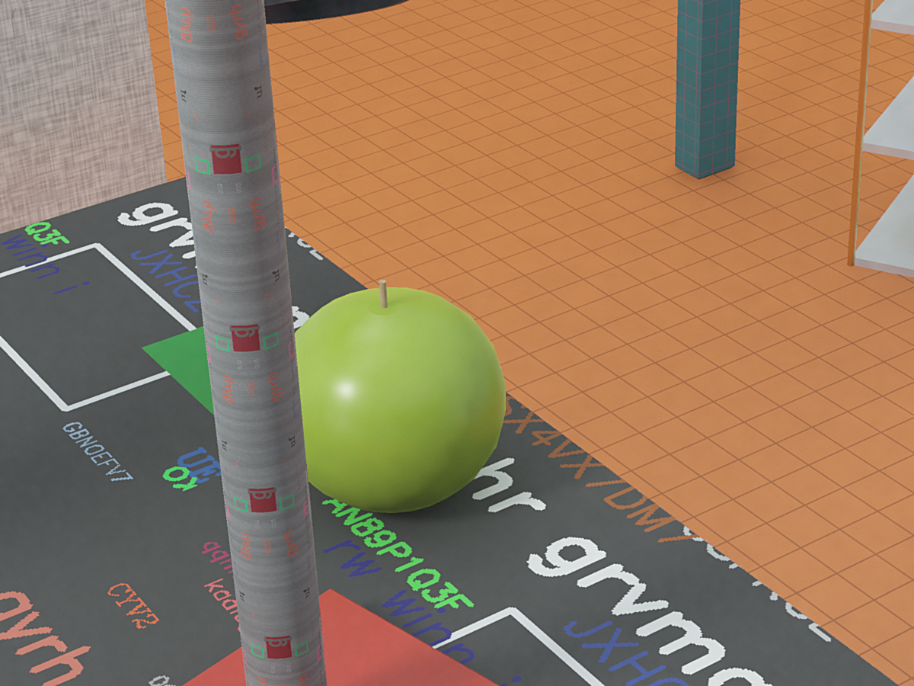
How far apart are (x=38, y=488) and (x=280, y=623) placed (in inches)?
8.52

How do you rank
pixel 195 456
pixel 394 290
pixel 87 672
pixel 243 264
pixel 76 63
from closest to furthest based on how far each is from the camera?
1. pixel 243 264
2. pixel 87 672
3. pixel 394 290
4. pixel 195 456
5. pixel 76 63

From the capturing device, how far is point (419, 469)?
70.8 cm

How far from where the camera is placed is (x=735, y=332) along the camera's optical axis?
2194mm

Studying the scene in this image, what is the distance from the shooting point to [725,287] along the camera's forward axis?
89.67 inches

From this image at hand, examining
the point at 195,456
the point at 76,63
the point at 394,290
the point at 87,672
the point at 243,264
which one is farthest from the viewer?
the point at 76,63

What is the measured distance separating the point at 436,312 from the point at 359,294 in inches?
1.20

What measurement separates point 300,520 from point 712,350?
5.334 ft

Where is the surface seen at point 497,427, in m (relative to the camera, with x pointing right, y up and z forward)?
(0.015, -0.030, 0.729)

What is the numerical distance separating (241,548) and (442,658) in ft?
0.35

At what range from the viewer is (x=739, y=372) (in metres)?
2.12

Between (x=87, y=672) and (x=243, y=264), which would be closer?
(x=243, y=264)

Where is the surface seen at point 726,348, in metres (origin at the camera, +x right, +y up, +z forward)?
(0.285, -0.006, 2.166)

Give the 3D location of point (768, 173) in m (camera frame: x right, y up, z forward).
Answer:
(0.384, 0.208, 2.517)

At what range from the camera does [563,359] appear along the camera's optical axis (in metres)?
2.16

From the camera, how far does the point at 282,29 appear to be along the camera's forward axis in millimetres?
2979

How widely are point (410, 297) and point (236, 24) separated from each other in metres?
0.25

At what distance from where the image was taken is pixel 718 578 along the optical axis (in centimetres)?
70.6

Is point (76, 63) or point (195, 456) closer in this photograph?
point (195, 456)

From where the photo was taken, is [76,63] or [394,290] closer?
[394,290]

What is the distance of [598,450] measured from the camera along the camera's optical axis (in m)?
2.01

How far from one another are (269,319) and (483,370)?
7.68 inches

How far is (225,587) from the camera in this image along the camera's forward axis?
0.71 meters
